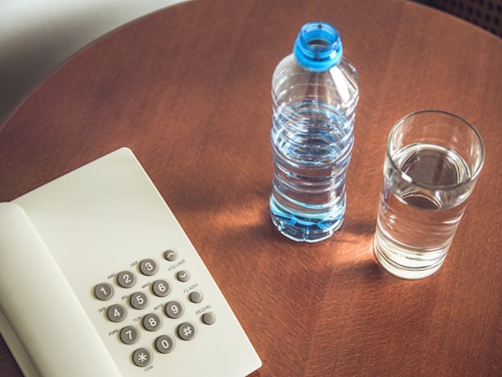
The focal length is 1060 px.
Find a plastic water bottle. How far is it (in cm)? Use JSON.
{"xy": [312, 134], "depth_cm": 88.9}
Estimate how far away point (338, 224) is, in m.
0.884
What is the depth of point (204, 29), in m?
0.983
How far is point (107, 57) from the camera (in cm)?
96.1
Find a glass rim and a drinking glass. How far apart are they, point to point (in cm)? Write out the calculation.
Glass rim: pixel (433, 186), depth ≈ 75.4 cm
Drinking glass: pixel (426, 191), depth ≈ 77.8 cm
Gap across the image ≈ 0.3 cm
Depth gap = 77.8 - 75.4 = 2.4 cm
Straight-line distance = sqrt(gap across the image^2 + depth gap^2) = sqrt(0.3^2 + 2.4^2) = 2.4 cm
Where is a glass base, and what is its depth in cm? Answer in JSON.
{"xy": [405, 262], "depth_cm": 84.9}
